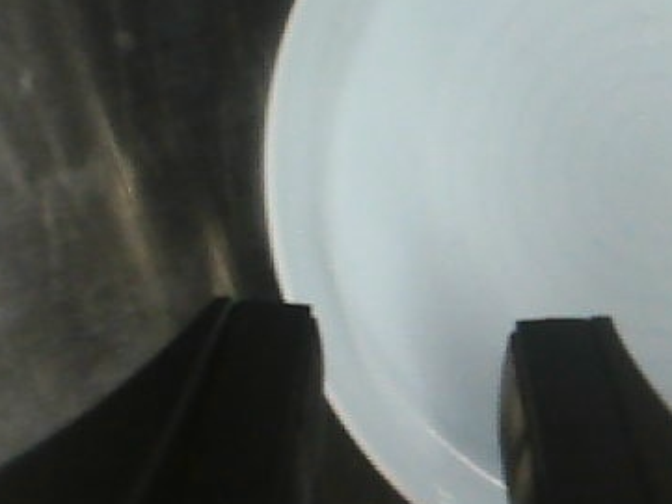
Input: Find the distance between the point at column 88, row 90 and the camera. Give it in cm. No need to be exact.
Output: 20 centimeters.
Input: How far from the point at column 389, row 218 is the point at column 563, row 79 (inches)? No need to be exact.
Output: 2 inches.
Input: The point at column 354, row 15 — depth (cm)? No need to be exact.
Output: 20 centimeters.
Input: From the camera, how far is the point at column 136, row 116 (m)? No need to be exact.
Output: 0.20 meters.
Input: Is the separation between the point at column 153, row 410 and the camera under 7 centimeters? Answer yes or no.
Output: No.
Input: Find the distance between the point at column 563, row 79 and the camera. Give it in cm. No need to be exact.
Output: 21 centimeters.
